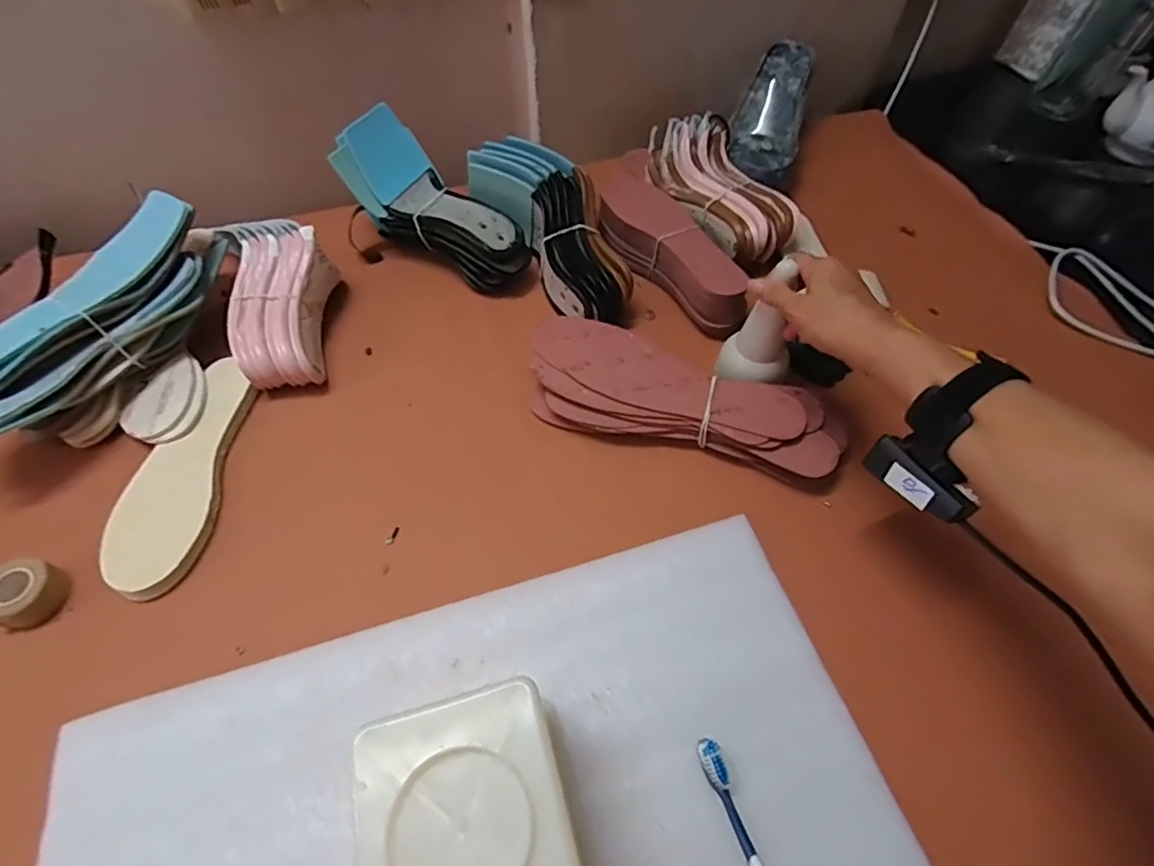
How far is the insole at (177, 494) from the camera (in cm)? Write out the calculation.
Edge pixels: (248, 380), (116, 592)
Physical size ≈ 22.5 cm
Size in pixels = √((248 - 116)² + (592 - 380)²) = 250 px
Focal length ≈ 570 px
Depth = focal length × physical size / size in pixels = 570 × 22.5 / 250 = 51.3 cm
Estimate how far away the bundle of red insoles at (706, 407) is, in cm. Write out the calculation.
Edge pixels: (532, 366), (843, 431)
Physical size ≈ 30.4 cm
Size in pixels = √((843 - 532)² + (431 - 366)²) = 318 px
Depth = focal length × physical size / size in pixels = 570 × 30.4 / 318 = 54.5 cm
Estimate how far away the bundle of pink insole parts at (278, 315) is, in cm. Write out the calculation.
Edge pixels: (278, 220), (278, 388)
Physical size ≈ 17.6 cm
Size in pixels = 388 - 220 = 168 px
Depth = focal length × physical size / size in pixels = 570 × 17.6 / 168 = 59.7 cm
